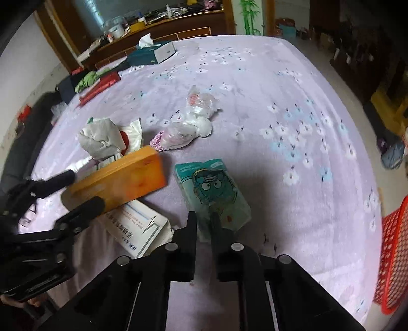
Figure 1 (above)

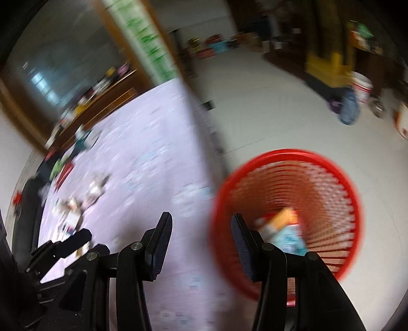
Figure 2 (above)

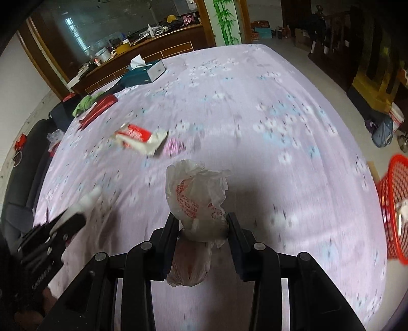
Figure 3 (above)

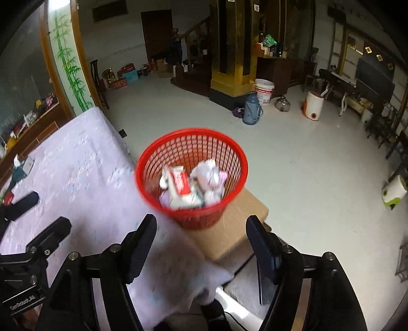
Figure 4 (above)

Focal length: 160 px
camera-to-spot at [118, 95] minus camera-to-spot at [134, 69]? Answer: Approx. -42.6 cm
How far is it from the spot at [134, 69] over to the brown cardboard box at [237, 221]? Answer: Approx. 444.5 cm
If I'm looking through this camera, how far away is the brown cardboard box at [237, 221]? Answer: Approx. 39.3 cm
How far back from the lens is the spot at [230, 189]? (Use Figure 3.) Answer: Approx. 19.5 cm
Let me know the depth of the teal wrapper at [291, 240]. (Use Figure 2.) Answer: Approx. 23.4 cm
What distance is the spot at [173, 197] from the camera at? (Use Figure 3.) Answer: Approx. 10.2 cm
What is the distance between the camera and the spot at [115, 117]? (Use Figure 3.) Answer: Approx. 37.4 cm
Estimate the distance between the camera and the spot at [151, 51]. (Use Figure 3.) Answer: Approx. 73.2 cm
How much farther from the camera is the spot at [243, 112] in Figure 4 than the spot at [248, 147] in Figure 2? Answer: 55.0 cm
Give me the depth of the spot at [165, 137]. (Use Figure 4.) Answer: Approx. 32.9 cm
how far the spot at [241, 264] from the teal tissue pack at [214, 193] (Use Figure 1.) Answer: Approx. 6.5 cm
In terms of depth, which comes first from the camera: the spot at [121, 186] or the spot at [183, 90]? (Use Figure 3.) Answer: The spot at [121, 186]
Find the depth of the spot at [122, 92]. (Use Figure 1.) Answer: Approx. 32.3 cm
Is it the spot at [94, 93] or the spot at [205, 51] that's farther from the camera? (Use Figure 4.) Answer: The spot at [205, 51]
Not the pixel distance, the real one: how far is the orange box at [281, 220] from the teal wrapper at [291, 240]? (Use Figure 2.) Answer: Approx. 4.4 cm
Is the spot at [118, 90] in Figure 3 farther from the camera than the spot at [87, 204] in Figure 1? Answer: Yes
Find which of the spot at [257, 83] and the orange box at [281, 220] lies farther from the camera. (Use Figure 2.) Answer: The spot at [257, 83]
